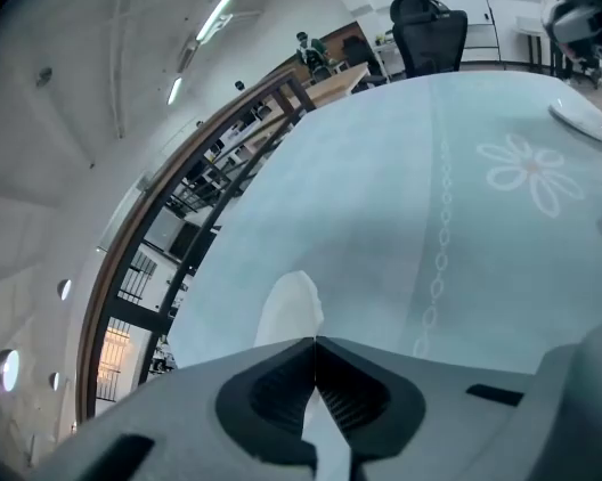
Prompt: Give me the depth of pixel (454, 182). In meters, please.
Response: 0.163 m from the camera.

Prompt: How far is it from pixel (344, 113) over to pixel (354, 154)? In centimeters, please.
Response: Around 29.0 cm, point to point.

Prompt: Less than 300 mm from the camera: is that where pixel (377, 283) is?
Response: yes

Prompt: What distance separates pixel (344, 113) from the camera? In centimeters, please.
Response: Pixel (344, 113) sits about 47.4 cm away.

